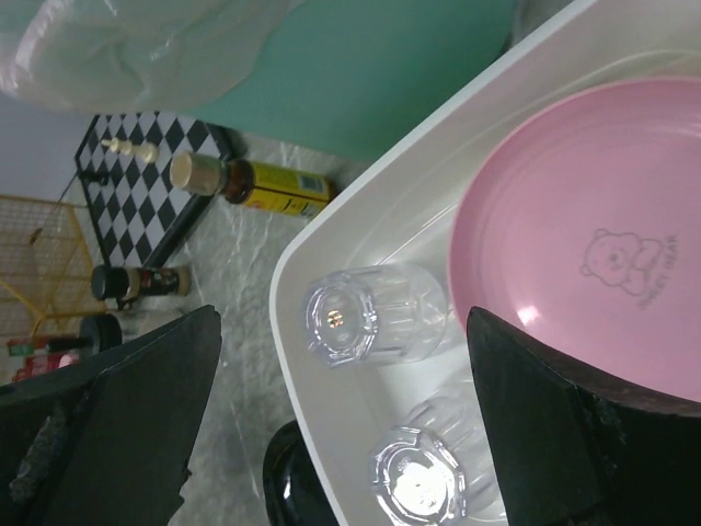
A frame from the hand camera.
Q1. With columns numbered from the right edge, is the column shift that would bring the black round bottle cap at (x=111, y=279) to the centre negative or positive?
A. negative
B. positive
A1. A.

Q2. If I push the black round bottle cap at (x=111, y=279) from its left side, will it move toward the centre or away from the centre of the photo?
A. away from the centre
B. toward the centre
A2. B.

Q3. If we cropped this photo down to only its right half, would the part of the pink plate at (x=575, y=241) still be in it?
A. no
B. yes
A3. B.

